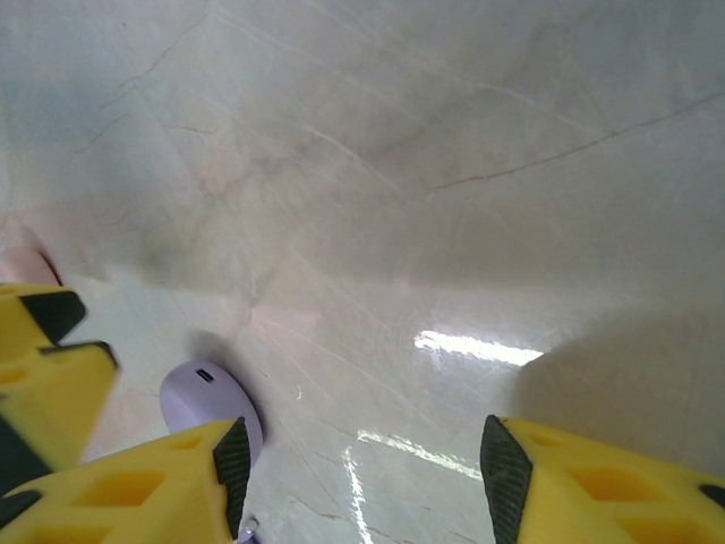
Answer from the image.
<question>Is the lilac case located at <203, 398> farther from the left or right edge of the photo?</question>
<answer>Right.</answer>
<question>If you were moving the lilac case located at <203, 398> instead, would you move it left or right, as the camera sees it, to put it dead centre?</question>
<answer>Right.</answer>
